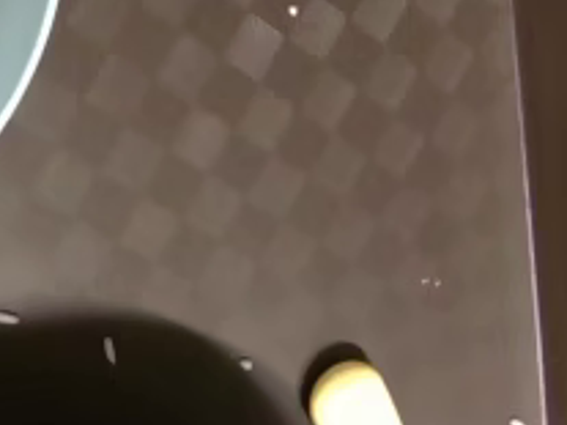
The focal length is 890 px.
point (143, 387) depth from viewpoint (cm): 22.3
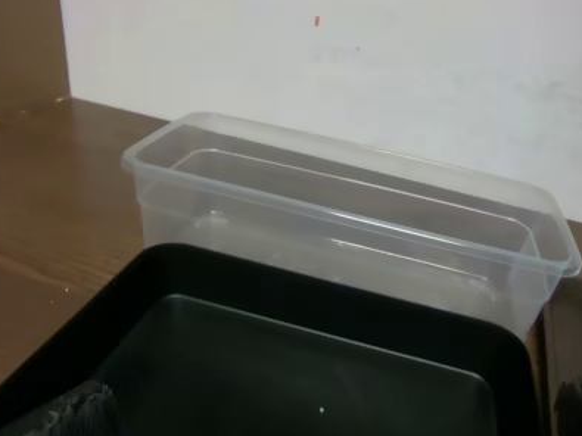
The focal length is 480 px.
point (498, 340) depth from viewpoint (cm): 31.1
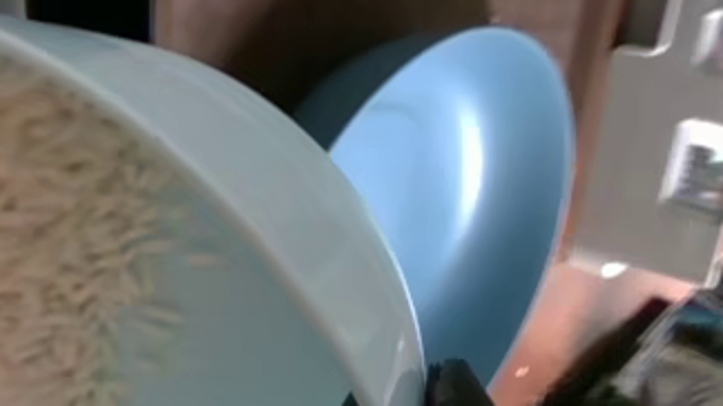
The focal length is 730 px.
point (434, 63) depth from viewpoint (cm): 28.7
